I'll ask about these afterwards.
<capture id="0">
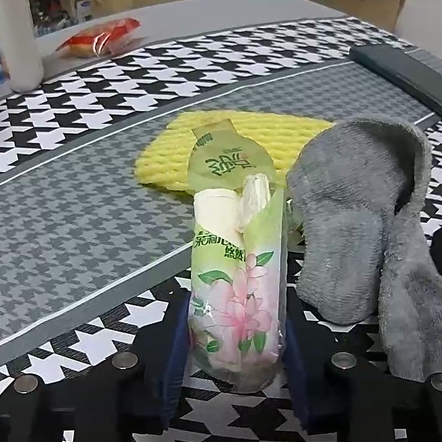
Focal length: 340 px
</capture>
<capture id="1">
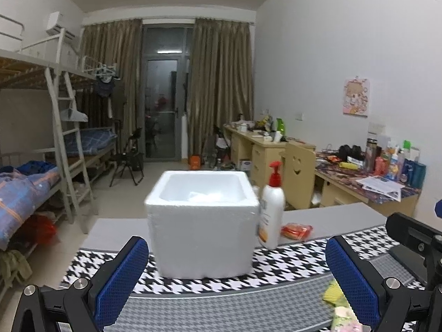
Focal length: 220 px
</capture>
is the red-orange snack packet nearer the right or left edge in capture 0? Left.
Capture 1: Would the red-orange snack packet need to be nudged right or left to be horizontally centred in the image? Left.
